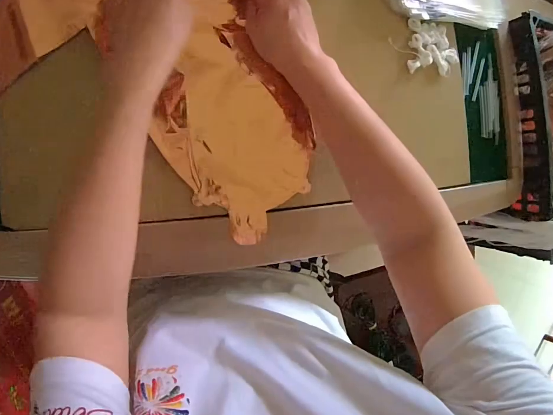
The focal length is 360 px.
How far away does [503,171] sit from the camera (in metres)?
0.496

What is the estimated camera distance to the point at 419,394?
23.2 cm

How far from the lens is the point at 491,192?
1.655ft

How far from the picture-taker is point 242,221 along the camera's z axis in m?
0.377

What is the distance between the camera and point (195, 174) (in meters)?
0.357

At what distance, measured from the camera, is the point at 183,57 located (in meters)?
0.337

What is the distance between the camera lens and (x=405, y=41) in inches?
16.98

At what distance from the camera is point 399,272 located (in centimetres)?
31.2

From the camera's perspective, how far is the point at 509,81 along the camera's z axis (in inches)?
19.16
